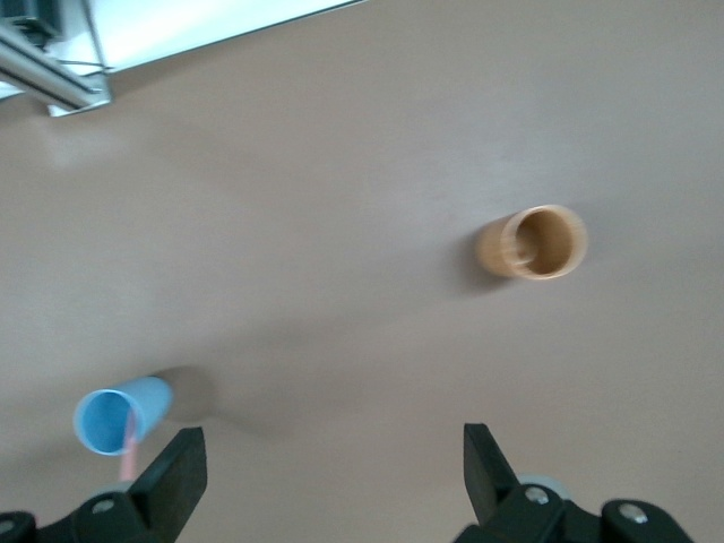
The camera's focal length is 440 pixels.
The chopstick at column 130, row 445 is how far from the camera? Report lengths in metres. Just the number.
0.504
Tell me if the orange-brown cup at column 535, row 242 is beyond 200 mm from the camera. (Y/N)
Y
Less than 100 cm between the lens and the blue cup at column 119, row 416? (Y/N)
Y
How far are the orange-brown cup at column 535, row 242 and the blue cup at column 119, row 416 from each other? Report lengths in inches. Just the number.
23.0
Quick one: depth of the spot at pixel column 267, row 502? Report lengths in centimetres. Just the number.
61.4
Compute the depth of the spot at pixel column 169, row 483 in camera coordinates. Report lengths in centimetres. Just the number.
12.0
